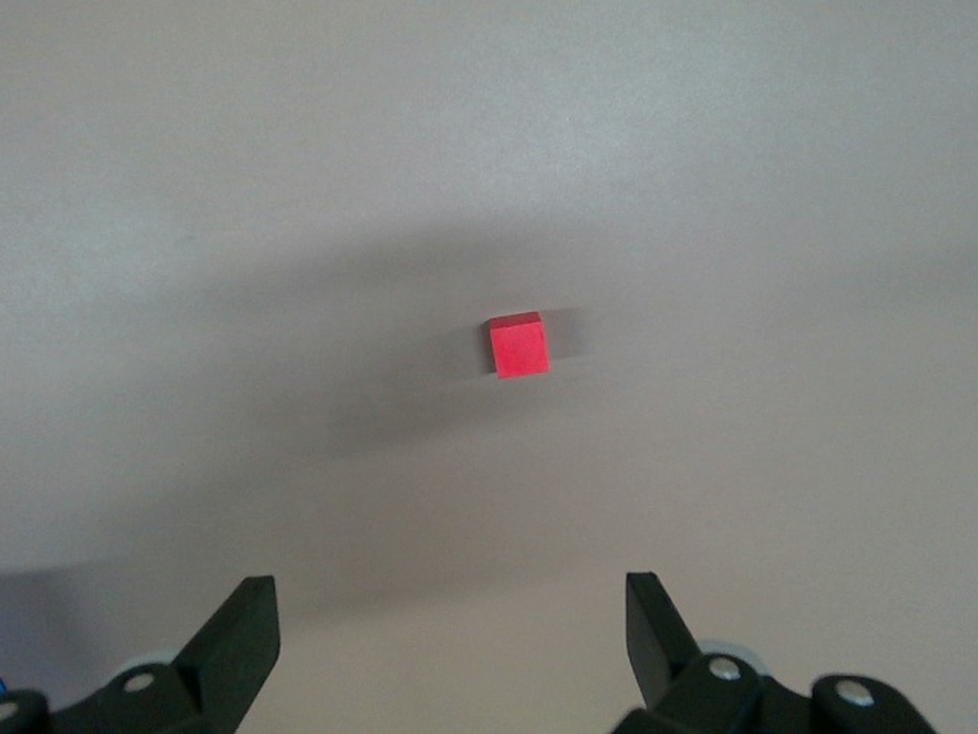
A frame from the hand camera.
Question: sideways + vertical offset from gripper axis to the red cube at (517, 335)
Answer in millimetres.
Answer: Right 29 millimetres and up 55 millimetres

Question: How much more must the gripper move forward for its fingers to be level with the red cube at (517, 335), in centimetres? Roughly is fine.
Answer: 24 centimetres

